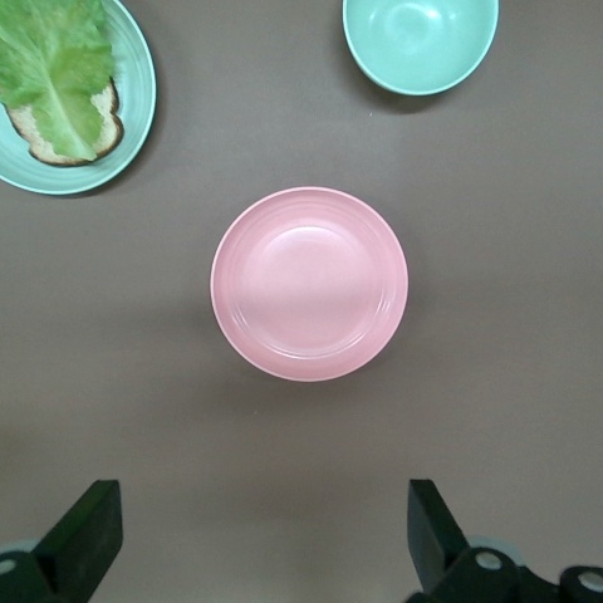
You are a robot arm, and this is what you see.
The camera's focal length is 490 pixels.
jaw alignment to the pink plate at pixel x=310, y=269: Right 2 cm, then up 7 cm.
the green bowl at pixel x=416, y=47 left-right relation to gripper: Right.
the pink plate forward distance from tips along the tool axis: 35 cm.
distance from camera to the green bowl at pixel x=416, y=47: 46 cm.
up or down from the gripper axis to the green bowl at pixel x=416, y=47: Up.
